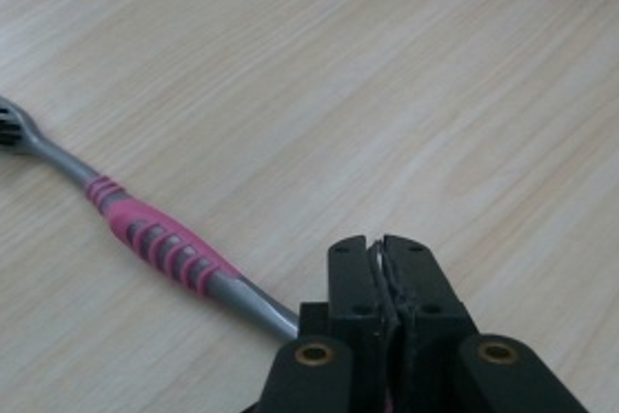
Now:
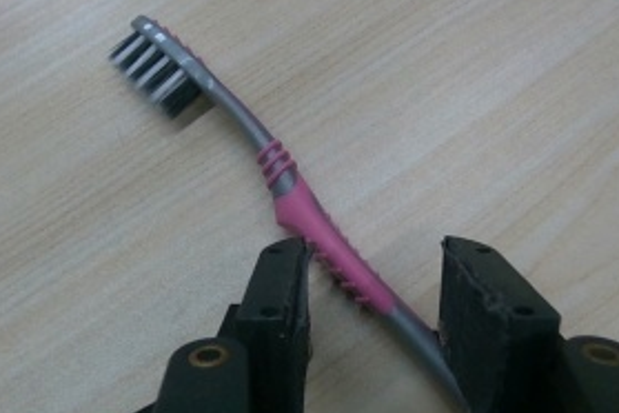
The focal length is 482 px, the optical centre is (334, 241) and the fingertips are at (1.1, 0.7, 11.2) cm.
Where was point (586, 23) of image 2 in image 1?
[375, 56]
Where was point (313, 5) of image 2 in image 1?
[121, 70]
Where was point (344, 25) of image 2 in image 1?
[151, 84]
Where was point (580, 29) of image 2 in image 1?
[370, 61]
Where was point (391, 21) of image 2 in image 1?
[196, 75]
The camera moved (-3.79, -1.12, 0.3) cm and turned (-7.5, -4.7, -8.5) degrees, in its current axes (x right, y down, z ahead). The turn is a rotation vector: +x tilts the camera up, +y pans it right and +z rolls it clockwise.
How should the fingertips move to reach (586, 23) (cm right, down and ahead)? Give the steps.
Same point in image 1: (375, 56)
Lens distortion: small
Without the rotation = (375, 56) rotated by (7.5, 4.7, 8.5) degrees = (453, -12)
Parallax in x = 453 - 586 = -133 px
Pixels from centre = 453 - 334 = 119 px
Depth = (focal length * move right - pixels from centre * move ahead) / parallax = (482 * (-3.79) - 119 * 0.3) / (-133) = (-1826.78 - 35.7) / (-133) = -1862.48 / (-133) = 14.0 cm
Right of the camera = (x - centre x) * depth / focal length = (586 - 334) * 14.0 / 482 = 7.3 cm
Down from the camera = (y - centre y) * depth / focal length = (23 - 241) * 14.0 / 482 = -6.3 cm
From the fingertips = (right, down, depth) - fingertips = (7.3, -6.3, 14.0) - (1.1, 0.7, 11.2) = (6.2, -7.0, 2.8) cm
Would closing now pinch that exact spot? no
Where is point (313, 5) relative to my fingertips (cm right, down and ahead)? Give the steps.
Same point in image 1: (121, 70)
Lens distortion: small
Without the rotation = (121, 70) rotated by (7.5, 4.7, 8.5) degrees = (188, -26)
Parallax in x = 188 - 313 = -125 px
Pixels from centre = 188 - 334 = -146 px
Depth = (focal length * move right - pixels from centre * move ahead) / parallax = (482 * (-3.79) - (-146) * 0.3) / (-125) = (-1826.78 - (-43.8)) / (-125) = -1782.98 / (-125) = 14.3 cm
Right of the camera = (x - centre x) * depth / focal length = (313 - 334) * 14.3 / 482 = -0.6 cm
Down from the camera = (y - centre y) * depth / focal length = (5 - 241) * 14.3 / 482 = -7.0 cm
From the fingertips = (right, down, depth) - fingertips = (-0.6, -7.0, 14.3) - (1.1, 0.7, 11.2) = (-1.7, -7.7, 3.1) cm
Would closing now pinch that exact spot? no
